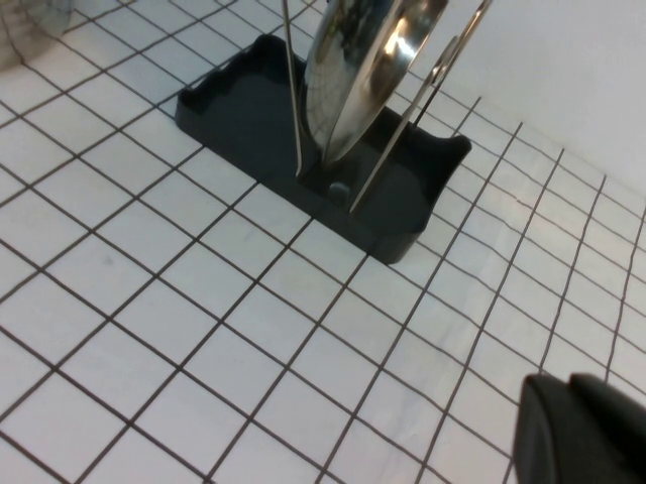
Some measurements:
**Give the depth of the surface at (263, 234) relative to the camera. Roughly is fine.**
about 42 centimetres

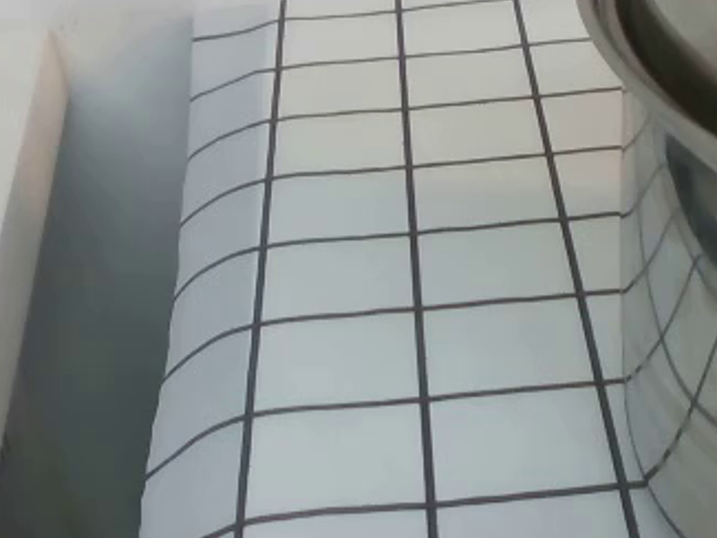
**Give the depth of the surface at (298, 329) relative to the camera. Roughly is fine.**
about 41 centimetres

